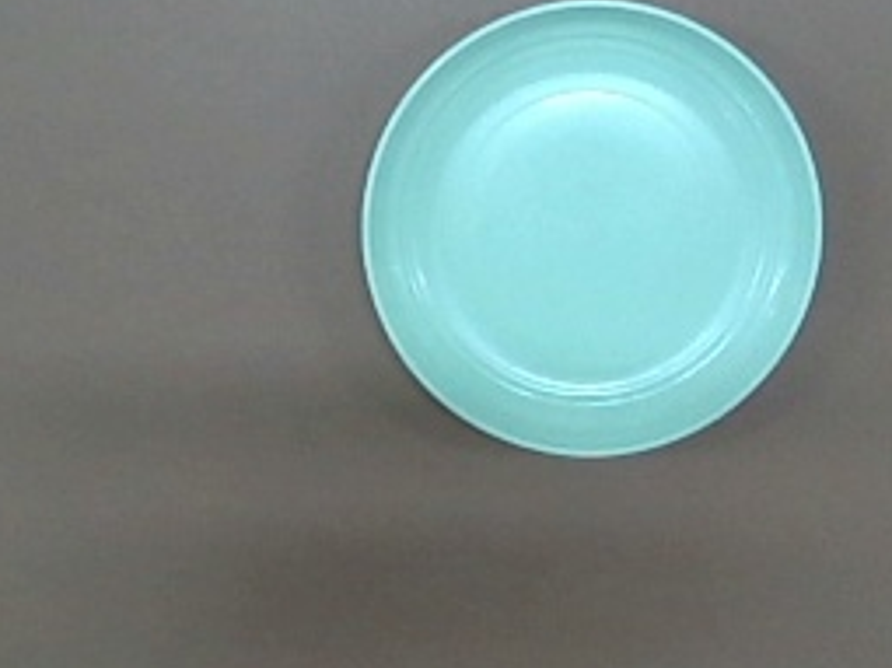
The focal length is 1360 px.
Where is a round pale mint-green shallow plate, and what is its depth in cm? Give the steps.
Position in the image: (592, 204)
Opposite edges: (365, 229), (820, 229)
Size in the image = 820 - 365 = 455 px
True size: about 19.6 cm
Depth = focal length * true size / size in the image = 1360 * 19.6 / 455 = 58.6 cm
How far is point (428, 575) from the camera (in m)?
0.626
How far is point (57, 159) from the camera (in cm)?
59.7
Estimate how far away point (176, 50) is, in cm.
59.3
